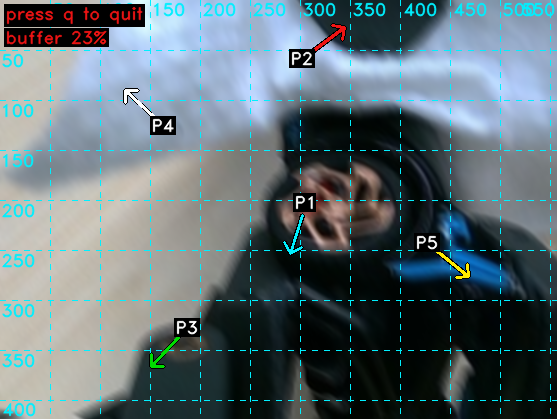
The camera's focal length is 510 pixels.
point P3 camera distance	6.5 cm.
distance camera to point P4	7.8 cm.
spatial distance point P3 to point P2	5.9 cm.
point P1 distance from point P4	3.4 cm.
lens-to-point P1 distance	7.7 cm.
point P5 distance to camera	7.4 cm.
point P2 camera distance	8.4 cm.
